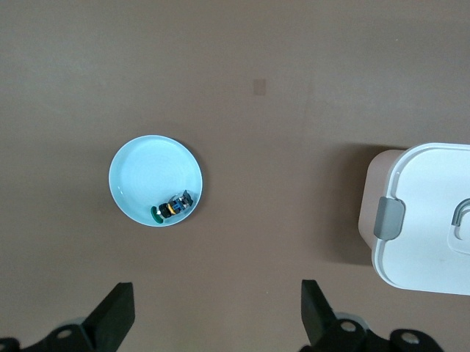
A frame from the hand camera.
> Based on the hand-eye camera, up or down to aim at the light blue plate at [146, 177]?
up
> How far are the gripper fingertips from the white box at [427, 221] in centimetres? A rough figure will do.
39
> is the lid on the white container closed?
Yes, it's closed
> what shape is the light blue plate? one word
Round
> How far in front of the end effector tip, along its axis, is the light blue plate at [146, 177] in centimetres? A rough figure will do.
41
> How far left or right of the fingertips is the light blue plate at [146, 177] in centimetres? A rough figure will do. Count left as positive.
17
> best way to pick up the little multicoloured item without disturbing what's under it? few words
Pinch its sides gently, lift straight up
